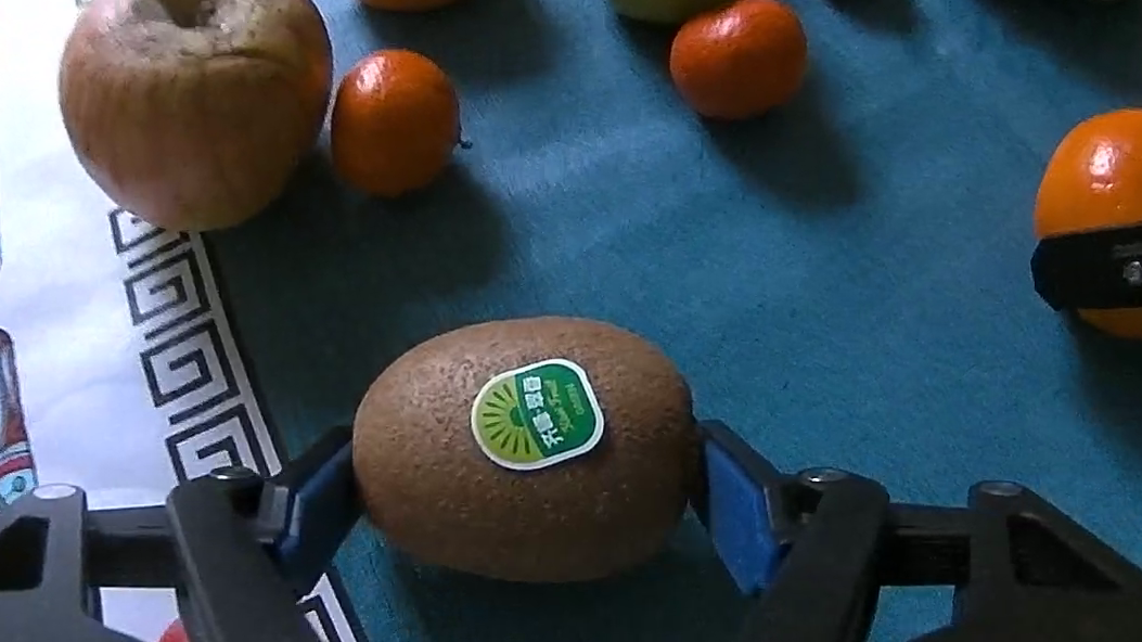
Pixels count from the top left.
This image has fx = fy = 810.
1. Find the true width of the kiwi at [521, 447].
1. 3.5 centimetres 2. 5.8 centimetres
2
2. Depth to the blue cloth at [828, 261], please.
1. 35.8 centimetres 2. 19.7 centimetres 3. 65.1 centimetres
2
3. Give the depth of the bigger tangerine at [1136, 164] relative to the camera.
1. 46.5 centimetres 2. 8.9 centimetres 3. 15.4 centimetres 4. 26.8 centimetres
3
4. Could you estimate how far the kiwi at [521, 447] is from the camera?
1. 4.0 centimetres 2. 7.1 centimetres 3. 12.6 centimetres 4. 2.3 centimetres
3
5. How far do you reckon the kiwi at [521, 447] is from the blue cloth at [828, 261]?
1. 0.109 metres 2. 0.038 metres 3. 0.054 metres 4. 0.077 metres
1
